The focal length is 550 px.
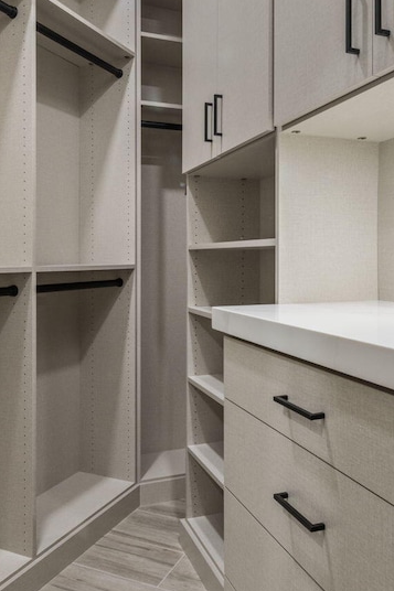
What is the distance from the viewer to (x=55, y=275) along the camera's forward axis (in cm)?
235

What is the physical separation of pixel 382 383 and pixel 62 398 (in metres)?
2.06

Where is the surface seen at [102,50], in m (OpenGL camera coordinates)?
(-0.41, 1.06, -2.30)

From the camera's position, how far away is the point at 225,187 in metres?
2.25

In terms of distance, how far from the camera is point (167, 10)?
108 inches

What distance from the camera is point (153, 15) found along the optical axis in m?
2.71

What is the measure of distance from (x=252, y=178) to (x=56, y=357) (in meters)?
1.18

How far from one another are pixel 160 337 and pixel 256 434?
1720 millimetres

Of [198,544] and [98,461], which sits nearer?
[198,544]

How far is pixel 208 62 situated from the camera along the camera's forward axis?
1.84 metres

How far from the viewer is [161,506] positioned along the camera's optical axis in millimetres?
2546

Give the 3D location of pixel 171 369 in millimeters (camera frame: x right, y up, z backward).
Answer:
(-129, -374, -2852)

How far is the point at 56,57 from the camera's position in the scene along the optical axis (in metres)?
2.33

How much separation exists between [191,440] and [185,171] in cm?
105

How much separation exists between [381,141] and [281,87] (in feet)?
1.22

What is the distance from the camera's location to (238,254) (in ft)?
7.55

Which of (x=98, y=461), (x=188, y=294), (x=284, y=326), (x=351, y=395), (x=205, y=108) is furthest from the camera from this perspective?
(x=98, y=461)

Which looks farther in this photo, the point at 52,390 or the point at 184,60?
the point at 52,390

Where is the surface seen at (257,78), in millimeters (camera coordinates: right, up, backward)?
(168, 603, -1472)

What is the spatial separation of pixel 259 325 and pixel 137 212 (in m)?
1.46

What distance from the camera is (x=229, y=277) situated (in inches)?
89.6

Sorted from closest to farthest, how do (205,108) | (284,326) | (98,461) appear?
(284,326)
(205,108)
(98,461)

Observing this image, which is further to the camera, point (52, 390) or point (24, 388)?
point (52, 390)
